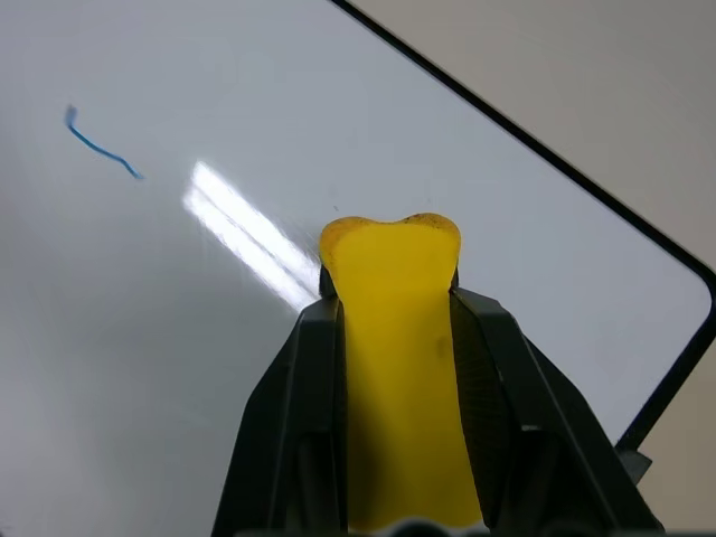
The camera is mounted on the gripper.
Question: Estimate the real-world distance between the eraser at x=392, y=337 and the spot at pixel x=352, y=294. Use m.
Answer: around 0.012 metres

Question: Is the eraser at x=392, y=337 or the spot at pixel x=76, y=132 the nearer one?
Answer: the eraser at x=392, y=337

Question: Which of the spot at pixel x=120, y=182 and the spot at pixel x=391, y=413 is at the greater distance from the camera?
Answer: the spot at pixel x=120, y=182

